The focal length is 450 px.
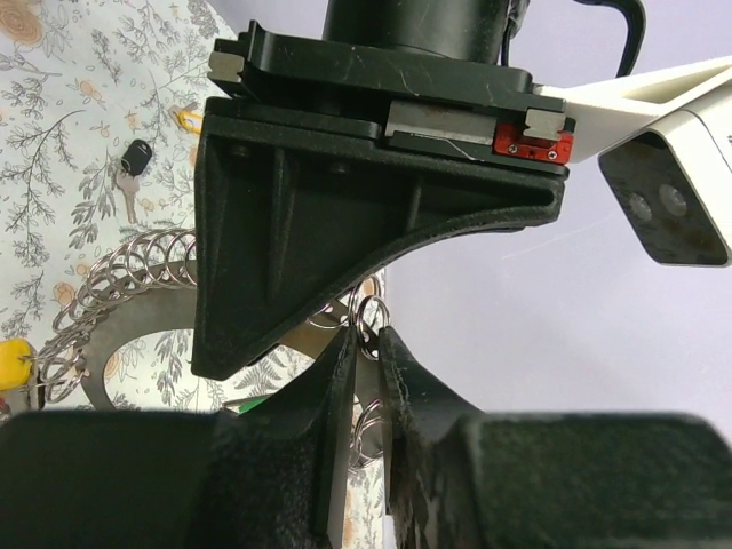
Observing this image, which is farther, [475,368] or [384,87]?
[475,368]

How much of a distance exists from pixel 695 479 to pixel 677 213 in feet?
0.374

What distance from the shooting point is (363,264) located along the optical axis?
12.8 centimetres

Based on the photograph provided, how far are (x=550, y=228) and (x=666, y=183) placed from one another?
74.8cm

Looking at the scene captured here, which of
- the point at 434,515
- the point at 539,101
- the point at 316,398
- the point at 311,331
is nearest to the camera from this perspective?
the point at 434,515

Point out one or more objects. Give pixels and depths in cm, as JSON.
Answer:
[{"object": "small black key", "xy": [135, 154], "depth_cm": 44.2}]

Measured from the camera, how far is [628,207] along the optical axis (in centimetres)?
14.1

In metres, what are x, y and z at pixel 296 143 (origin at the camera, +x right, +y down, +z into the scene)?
(-0.019, -0.036, 0.118)

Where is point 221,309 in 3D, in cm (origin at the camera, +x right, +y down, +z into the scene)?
(-4.7, 0.9, 14.2)

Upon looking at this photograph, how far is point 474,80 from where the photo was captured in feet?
0.353

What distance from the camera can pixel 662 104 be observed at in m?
0.107

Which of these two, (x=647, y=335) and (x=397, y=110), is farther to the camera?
(x=647, y=335)

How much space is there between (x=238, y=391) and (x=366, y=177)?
43.1cm

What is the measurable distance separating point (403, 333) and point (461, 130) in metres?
0.777

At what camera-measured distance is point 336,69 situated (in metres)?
0.110

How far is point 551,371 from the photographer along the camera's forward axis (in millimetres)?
715

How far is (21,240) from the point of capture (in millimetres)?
339

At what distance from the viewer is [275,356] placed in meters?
0.569
